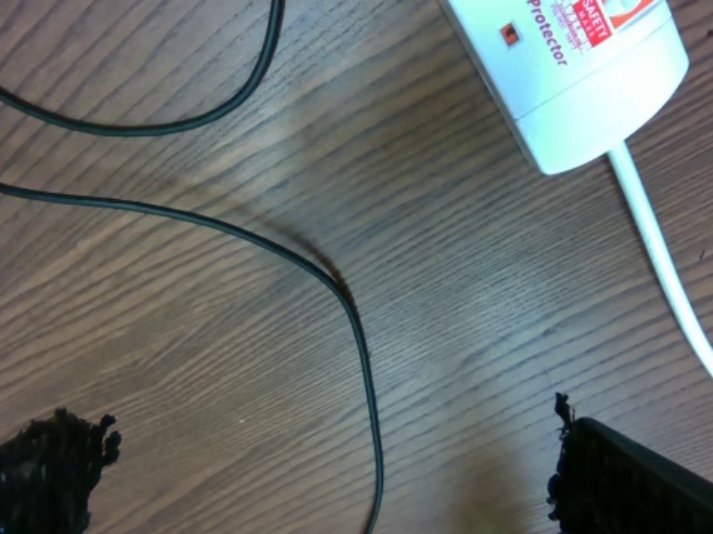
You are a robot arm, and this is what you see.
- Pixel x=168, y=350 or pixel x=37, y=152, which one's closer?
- pixel x=37, y=152
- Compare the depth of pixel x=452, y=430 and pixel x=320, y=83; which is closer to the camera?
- pixel x=320, y=83
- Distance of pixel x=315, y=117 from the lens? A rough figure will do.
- approximately 219 mm
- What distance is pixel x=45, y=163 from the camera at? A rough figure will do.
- approximately 232 mm
